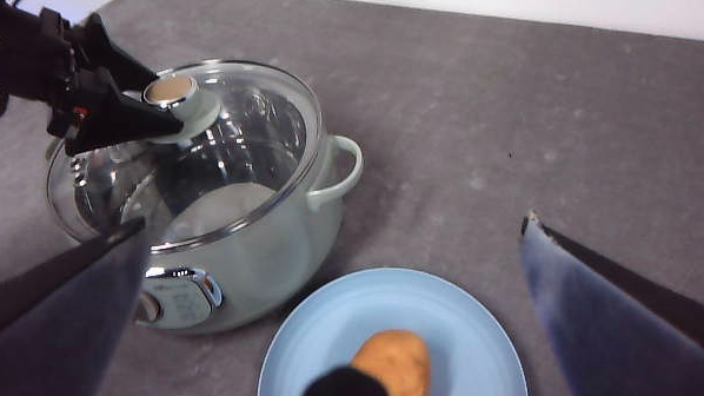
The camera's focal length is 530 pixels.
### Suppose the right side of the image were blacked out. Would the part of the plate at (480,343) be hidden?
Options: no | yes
yes

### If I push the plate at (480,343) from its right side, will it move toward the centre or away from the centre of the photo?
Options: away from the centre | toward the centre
toward the centre

